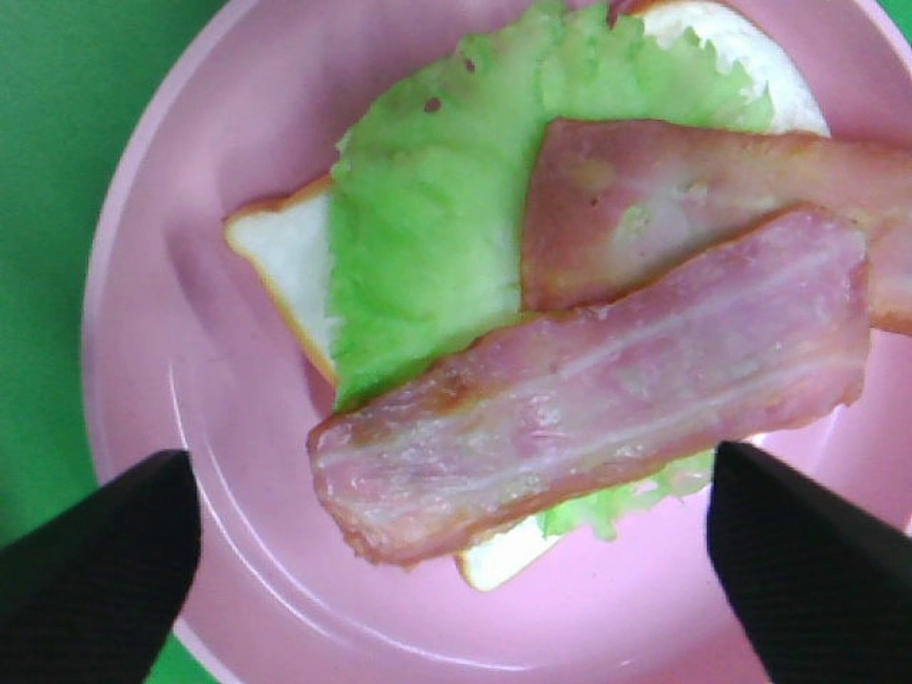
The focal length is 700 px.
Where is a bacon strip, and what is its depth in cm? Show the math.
Position in the image: (565, 405)
Endpoints: (325, 507), (863, 290)
Apparent span = √((863 − 325)² + (507 − 290)²) = 580 px
True span ≈ 13.3 cm
Distance from the camera = focal length × true span / apparent span = 700 × 13.3 / 580 = 16.1 cm
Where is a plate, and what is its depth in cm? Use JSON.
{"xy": [194, 364], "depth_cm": 16.2}
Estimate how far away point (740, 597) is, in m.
0.111
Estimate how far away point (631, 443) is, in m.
0.163
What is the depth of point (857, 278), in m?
0.163
